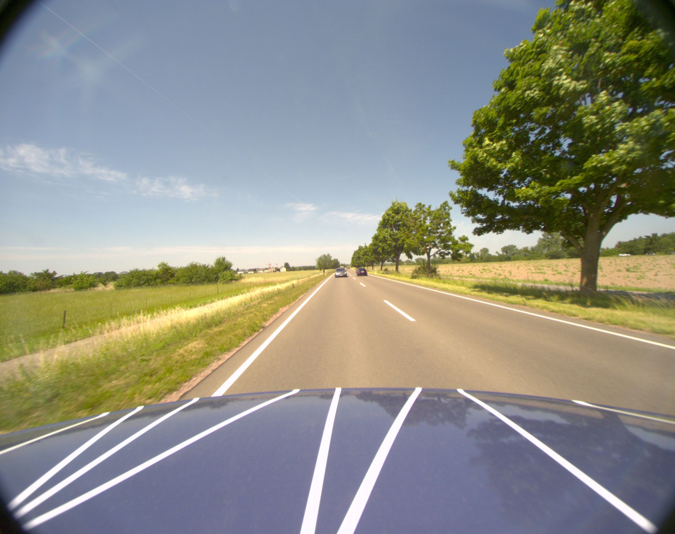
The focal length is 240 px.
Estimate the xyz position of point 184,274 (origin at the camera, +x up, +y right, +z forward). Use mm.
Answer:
(-987, -30999, 47630)

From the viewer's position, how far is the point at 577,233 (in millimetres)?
9620

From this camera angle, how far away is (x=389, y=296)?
13045mm

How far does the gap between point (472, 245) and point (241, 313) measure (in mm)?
23110

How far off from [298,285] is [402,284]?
990cm

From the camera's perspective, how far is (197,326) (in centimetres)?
738

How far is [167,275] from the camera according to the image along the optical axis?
48314 mm

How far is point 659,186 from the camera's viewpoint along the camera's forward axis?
249 inches

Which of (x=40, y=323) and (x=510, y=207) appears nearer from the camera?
(x=510, y=207)

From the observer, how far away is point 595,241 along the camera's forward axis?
8570 mm

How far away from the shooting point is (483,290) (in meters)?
13.6

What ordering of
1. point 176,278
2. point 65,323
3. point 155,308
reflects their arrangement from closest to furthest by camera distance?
point 65,323 → point 155,308 → point 176,278

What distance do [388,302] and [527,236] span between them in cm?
883

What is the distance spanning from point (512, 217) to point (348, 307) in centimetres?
823

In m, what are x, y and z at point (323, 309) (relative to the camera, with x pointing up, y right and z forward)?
(-1.58, -0.60, 9.39)

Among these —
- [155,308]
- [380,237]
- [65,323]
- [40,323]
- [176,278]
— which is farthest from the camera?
[176,278]

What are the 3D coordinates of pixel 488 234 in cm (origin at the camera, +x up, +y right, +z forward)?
(181, 772, 1221)

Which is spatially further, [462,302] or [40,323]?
[40,323]

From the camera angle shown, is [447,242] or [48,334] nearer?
[48,334]

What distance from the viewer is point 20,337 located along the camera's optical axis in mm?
10512

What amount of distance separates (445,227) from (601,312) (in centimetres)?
2073

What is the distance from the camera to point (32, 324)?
42.5 ft

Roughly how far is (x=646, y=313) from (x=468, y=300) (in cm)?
483
